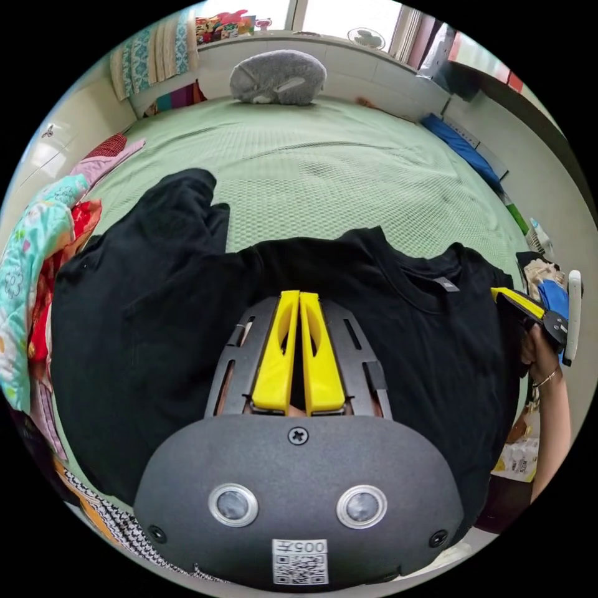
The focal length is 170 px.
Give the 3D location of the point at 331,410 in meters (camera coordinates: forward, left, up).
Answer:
(0.069, -0.013, -0.048)

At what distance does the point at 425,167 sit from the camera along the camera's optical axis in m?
0.326

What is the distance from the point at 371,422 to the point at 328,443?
0.018 meters

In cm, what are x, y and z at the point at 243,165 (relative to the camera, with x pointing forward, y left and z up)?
(25.1, 10.7, 25.5)

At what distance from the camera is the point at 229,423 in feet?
0.172

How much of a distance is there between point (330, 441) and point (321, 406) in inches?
0.78

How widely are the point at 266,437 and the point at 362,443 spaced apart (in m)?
0.034

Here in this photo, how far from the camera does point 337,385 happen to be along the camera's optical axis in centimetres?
7.6

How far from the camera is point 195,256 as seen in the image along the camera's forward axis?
14.4 cm

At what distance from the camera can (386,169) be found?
0.302 metres

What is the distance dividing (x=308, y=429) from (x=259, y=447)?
1.8cm

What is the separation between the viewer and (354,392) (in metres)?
0.073

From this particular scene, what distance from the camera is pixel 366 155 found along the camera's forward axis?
1.044 feet

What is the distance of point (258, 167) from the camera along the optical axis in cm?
25.2

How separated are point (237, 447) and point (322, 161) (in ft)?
1.366

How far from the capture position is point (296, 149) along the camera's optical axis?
28.8 cm

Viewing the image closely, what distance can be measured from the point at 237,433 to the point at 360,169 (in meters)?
0.430

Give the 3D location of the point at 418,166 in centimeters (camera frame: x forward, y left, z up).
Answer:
(32.9, -32.6, 38.5)
